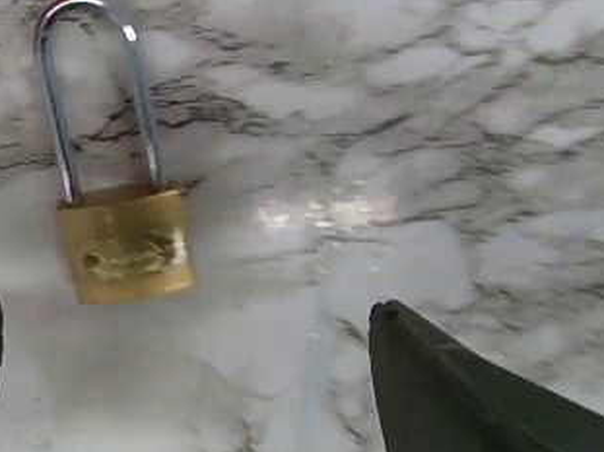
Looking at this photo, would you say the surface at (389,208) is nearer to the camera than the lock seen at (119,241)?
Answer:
No.
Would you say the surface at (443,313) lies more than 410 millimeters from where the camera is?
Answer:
No.
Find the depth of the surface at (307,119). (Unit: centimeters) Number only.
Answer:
19.4
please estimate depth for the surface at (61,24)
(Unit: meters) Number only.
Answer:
0.169
